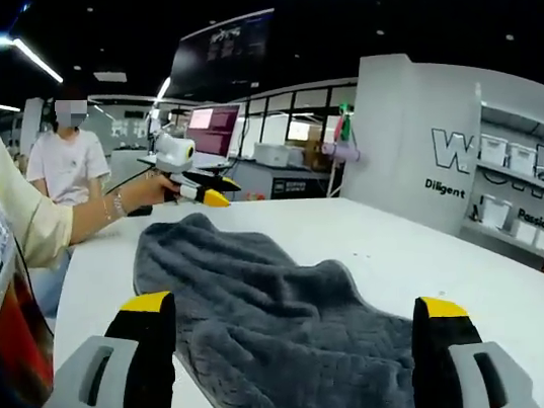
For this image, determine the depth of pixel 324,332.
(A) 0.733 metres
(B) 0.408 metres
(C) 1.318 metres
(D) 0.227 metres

D

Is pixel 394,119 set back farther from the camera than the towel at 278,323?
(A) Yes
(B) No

A

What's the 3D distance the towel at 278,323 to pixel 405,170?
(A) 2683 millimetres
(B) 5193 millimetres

A

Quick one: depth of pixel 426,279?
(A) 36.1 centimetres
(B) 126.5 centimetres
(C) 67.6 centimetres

A

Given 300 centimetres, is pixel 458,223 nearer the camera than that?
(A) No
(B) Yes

B

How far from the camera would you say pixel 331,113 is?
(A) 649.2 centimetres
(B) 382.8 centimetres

B

